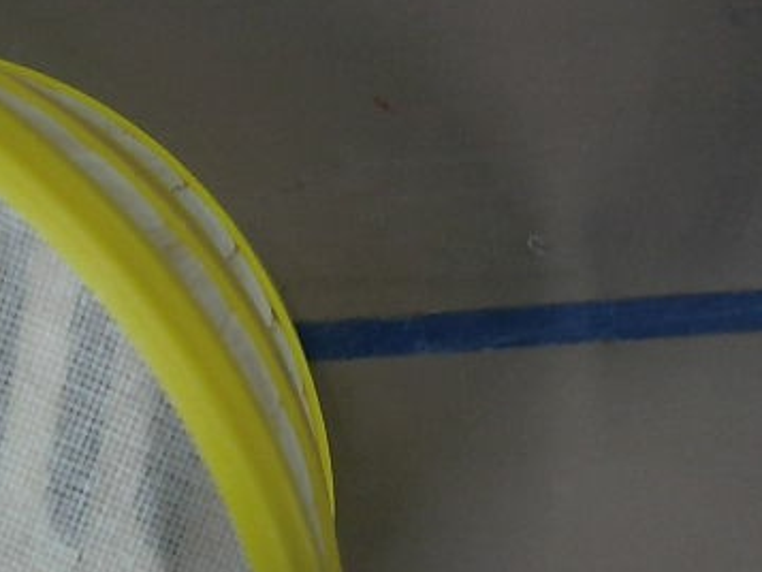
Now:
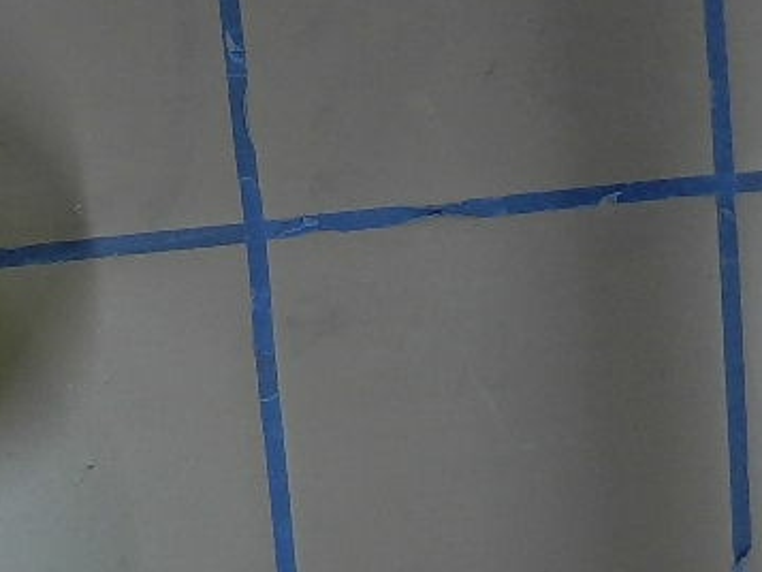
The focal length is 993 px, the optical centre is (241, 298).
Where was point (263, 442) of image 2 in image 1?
out of view
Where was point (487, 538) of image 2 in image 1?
out of view
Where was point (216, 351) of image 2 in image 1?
out of view
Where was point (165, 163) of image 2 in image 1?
[725, 151]
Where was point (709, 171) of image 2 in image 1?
out of view
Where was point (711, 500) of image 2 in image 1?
out of view
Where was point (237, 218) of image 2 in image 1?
out of view
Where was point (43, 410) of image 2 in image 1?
out of view
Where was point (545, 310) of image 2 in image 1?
out of view
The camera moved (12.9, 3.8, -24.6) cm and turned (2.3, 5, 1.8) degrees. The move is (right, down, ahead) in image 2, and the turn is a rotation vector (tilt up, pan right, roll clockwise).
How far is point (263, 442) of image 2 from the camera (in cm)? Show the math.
Match in image 1: out of view, so can't triangulate
Depth by eye ~ 50.3 cm
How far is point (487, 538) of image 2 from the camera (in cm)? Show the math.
Match in image 1: out of view, so can't triangulate
Depth by eye ~ 51.1 cm
